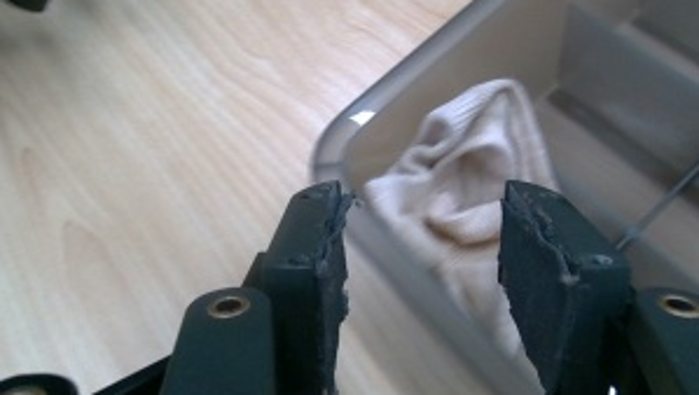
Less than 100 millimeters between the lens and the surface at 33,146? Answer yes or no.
no

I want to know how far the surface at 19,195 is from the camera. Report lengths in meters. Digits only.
0.277

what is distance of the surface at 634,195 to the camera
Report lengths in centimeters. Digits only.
20.4

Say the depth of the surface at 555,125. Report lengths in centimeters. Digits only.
22.4

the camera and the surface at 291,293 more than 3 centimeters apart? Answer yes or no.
yes

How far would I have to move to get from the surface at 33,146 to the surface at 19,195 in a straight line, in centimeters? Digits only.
2.9

